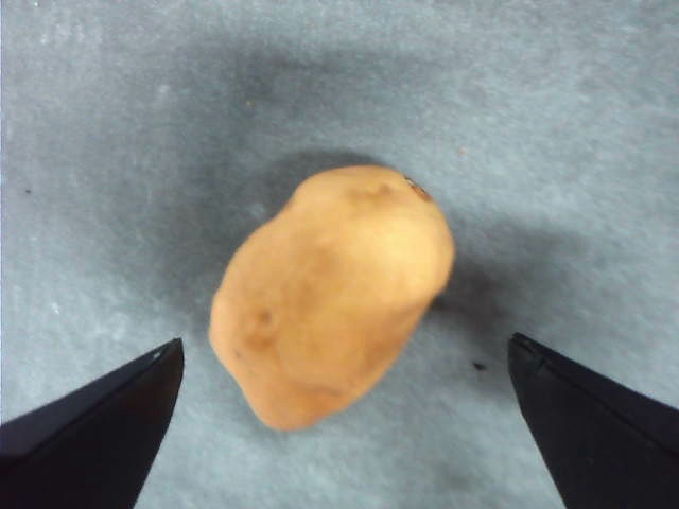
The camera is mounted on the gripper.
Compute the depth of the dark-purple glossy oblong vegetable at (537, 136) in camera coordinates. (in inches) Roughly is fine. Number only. dark-purple glossy oblong vegetable not found
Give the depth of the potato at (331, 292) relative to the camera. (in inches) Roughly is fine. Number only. 5
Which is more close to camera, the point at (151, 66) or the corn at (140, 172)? corn not visible
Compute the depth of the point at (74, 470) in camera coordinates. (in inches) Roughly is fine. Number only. 3
